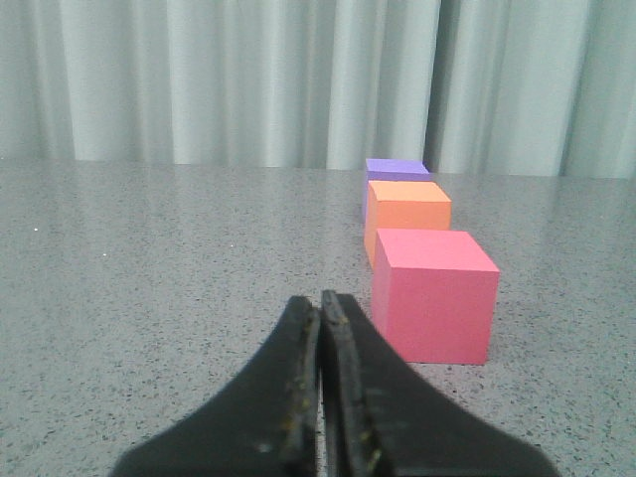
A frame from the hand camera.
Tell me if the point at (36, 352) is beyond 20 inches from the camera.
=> No
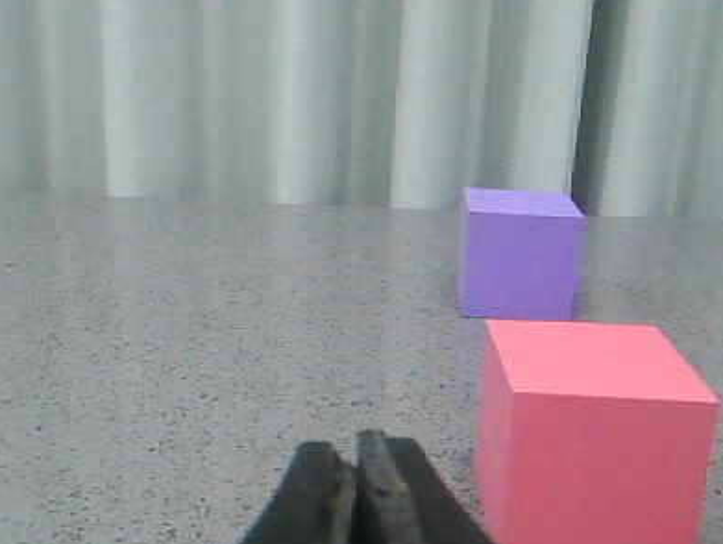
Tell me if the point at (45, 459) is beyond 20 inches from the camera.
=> No
